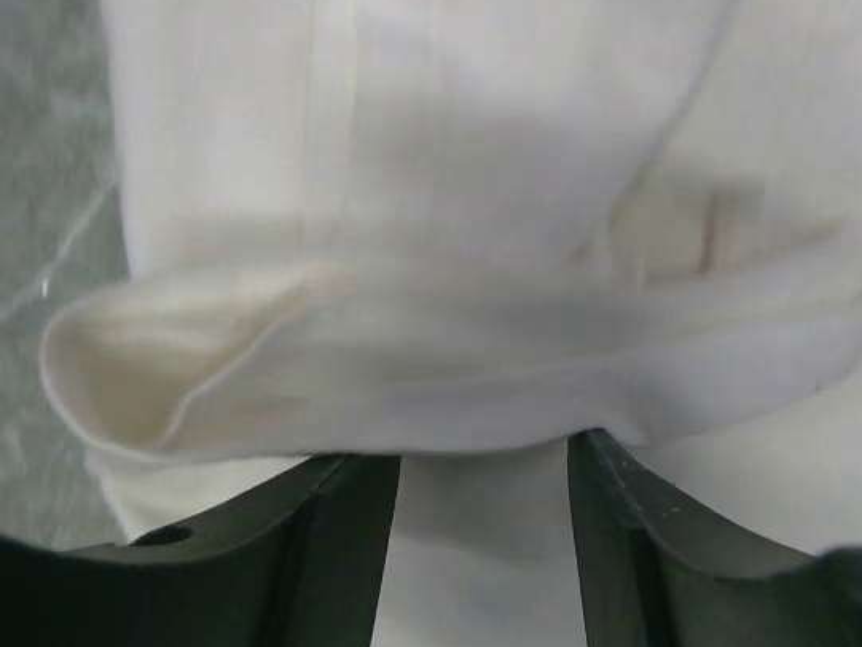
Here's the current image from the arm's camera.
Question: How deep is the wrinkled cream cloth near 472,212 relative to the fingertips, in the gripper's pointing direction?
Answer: I'd say 3.9 cm.

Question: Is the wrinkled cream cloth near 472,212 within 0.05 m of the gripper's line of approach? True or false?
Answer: True.

